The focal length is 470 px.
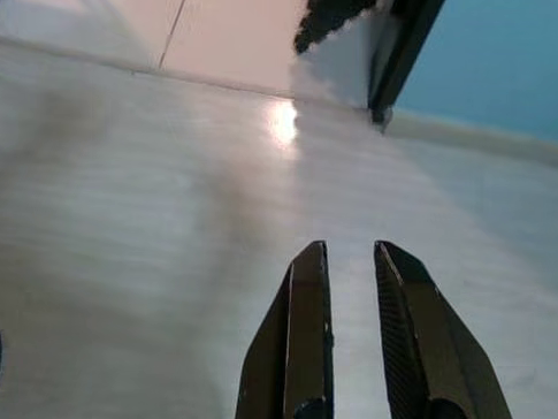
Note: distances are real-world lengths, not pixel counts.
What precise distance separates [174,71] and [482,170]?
2.040ft

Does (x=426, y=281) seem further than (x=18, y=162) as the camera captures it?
No

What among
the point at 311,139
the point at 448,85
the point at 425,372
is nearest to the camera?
the point at 425,372

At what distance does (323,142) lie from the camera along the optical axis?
875mm

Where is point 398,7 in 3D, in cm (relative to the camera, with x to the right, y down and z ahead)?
(20.2, -34.0, 76.6)

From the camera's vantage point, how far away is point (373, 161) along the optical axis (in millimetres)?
862

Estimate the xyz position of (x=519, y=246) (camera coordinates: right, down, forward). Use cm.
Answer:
(43.1, 6.8, 80.9)

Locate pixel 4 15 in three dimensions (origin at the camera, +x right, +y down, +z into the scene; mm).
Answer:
(-531, -376, 935)

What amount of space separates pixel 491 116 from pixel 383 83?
0.196 m

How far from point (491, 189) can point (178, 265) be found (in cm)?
58.2

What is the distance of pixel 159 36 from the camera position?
94.5cm

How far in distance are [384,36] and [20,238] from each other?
74.5 cm

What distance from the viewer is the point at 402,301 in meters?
0.082

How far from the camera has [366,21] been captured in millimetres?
1005

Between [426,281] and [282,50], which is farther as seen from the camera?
[282,50]

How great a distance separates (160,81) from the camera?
90.6 centimetres

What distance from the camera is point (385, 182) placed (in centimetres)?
84.6

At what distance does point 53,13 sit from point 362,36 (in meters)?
0.627

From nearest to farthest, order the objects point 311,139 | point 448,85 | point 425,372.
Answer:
point 425,372 < point 448,85 < point 311,139

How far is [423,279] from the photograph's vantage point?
88 mm

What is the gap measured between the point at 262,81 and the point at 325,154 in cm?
19.9

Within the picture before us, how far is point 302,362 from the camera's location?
0.071 m
